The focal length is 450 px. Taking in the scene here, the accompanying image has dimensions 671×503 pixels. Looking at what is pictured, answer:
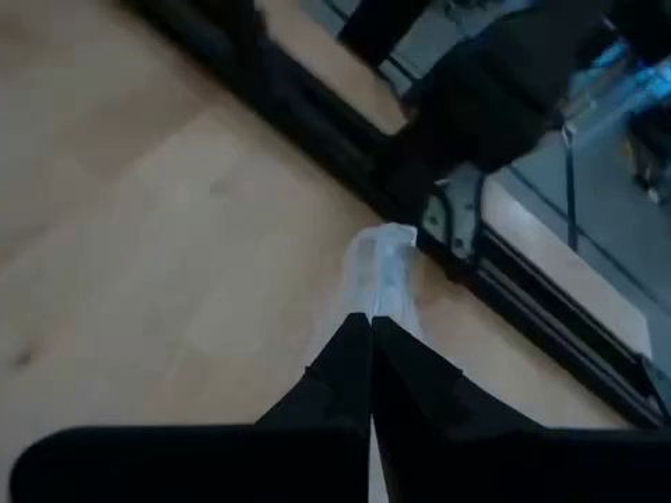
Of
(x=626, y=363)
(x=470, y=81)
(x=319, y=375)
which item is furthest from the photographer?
(x=626, y=363)

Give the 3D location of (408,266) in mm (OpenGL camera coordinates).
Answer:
(62, -13, -386)

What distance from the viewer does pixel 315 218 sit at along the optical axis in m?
0.357

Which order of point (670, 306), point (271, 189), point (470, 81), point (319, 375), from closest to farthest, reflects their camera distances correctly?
1. point (319, 375)
2. point (470, 81)
3. point (271, 189)
4. point (670, 306)

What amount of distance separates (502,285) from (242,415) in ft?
0.902

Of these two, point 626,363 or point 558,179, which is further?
point 558,179

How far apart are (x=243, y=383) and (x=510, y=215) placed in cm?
38.4

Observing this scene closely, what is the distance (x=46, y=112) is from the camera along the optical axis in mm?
278

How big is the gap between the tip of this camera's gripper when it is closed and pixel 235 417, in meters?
0.168

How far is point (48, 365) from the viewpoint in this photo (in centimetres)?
21.1

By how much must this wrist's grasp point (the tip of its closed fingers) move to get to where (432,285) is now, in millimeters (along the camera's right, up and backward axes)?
(75, -11, -282)

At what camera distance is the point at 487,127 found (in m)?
0.303

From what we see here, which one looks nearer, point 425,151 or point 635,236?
point 425,151

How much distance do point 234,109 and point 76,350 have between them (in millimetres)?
228

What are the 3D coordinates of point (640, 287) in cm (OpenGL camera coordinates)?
(181.8, -21.3, -271.2)

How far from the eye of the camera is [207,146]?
0.335m

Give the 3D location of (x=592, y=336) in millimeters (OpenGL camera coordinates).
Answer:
(259, -86, -461)

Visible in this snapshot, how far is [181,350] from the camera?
24.9 centimetres

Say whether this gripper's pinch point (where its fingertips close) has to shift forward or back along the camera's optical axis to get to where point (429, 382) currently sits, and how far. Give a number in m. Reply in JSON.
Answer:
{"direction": "back", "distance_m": 0.039}

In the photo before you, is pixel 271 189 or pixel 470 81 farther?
pixel 271 189

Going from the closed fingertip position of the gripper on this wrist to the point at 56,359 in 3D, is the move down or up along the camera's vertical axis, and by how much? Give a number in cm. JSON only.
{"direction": "down", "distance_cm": 3.4}

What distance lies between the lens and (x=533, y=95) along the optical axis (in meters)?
0.284

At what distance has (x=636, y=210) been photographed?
3.384m

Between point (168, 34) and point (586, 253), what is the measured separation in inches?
105.20

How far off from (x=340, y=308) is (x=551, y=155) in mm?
3112

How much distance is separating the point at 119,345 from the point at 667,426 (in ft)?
1.660

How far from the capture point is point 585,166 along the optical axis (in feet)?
10.659
